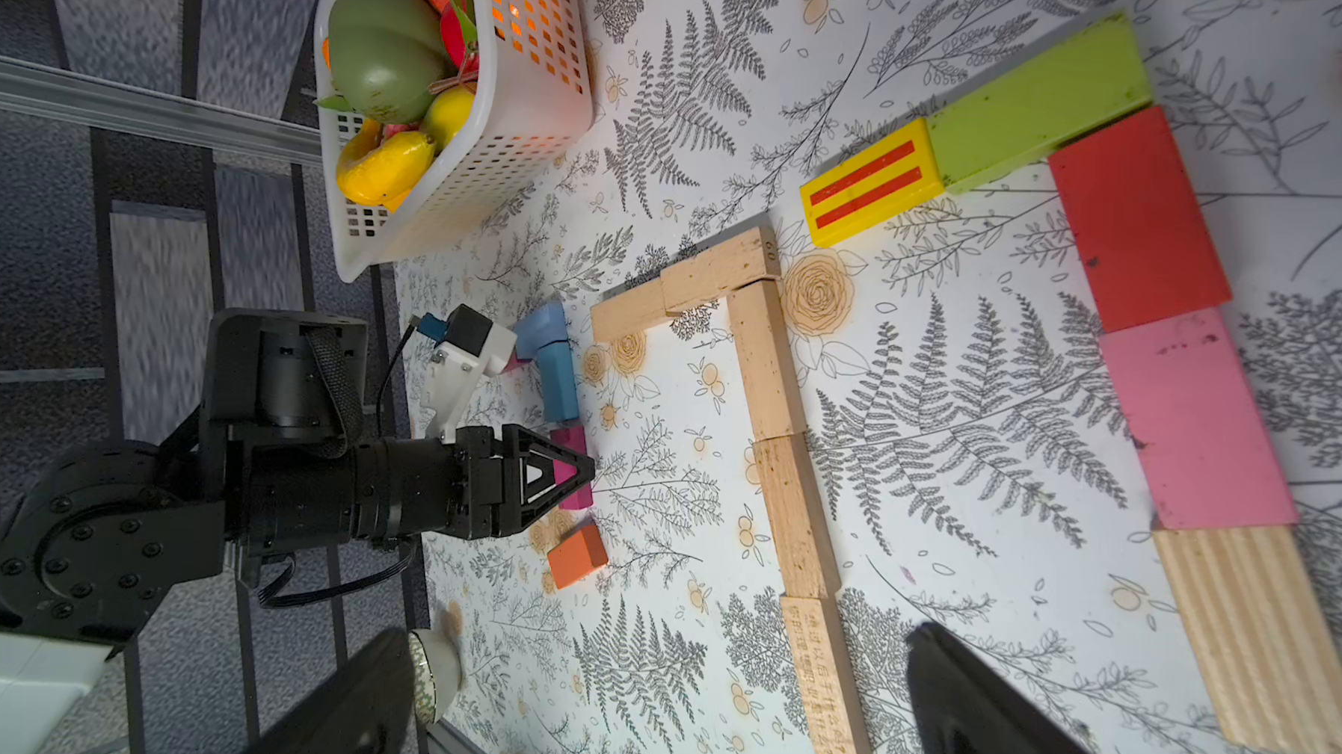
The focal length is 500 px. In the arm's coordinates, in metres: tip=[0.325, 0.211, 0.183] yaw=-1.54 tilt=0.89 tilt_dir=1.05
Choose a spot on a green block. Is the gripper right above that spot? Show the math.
Green block: pixel (1084, 85)
Going straight down, the gripper lands at: (952, 483)
Error right in the picture ≈ 0.040 m
Error up in the picture ≈ 0.137 m
Picture right, in the arm's axes = (cos(yaw), sin(yaw)) = (cos(-1.54), sin(-1.54)) = (0.031, -1.000)
Picture up, in the arm's axes = (-sin(yaw), cos(yaw)) = (1.000, 0.031)
Move = error right × picture right + error up × picture up = 0.040 × (0.031, -1.000) + 0.137 × (1.000, 0.031) = (0.138, -0.036) m
Goal = tip + move = (0.325, 0.211) + (0.138, -0.036) = (0.463, 0.175) m
Length of the move = √(0.138² + (-0.036)²) = 0.143 m
Lined up (within 0.02 m)? 0.143 ≥ 0.02, so no
